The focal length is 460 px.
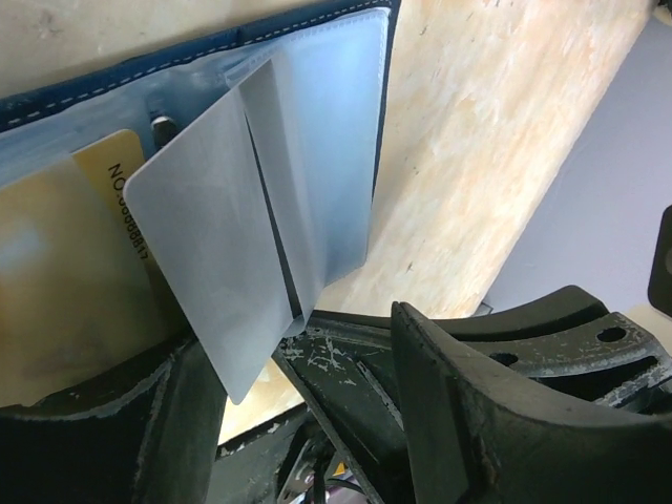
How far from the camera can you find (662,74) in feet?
1.619

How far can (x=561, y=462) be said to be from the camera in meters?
0.051

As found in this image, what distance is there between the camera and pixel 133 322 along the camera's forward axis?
108mm

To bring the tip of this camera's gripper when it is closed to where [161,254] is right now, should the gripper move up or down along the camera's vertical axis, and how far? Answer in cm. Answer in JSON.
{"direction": "up", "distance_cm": 1.9}

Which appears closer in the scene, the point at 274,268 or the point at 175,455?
the point at 175,455

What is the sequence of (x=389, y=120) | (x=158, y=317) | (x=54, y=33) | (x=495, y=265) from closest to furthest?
1. (x=54, y=33)
2. (x=158, y=317)
3. (x=389, y=120)
4. (x=495, y=265)

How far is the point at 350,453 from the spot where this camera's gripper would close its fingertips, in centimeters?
5.5

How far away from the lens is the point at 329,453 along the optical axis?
0.294 m

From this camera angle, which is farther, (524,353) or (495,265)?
(495,265)

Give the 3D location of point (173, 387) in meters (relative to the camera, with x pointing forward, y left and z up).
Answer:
(0.085, 0.031, -0.026)

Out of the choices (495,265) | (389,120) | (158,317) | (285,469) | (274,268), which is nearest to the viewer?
(158,317)

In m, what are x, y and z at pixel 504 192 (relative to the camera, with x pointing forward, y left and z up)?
(0.374, -0.135, 0.048)

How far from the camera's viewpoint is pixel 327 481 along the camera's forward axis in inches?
12.54

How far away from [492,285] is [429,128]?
442 millimetres

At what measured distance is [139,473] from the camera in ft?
0.222

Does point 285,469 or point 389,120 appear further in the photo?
point 285,469

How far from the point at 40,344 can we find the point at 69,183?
37 millimetres

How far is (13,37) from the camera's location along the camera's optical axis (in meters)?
0.063

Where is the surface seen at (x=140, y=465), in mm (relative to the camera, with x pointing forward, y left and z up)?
(68, 31, -33)

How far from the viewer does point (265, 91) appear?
102 millimetres

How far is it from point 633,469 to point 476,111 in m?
0.220

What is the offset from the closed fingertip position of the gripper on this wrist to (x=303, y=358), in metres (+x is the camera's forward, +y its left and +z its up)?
(0.011, 0.002, -0.018)

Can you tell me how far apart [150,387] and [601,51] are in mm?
437

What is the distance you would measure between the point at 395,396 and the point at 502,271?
0.480m

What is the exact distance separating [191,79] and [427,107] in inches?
5.01

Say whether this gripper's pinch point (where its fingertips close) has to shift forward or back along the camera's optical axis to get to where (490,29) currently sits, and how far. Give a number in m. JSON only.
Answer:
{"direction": "forward", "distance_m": 0.051}

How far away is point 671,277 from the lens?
176mm
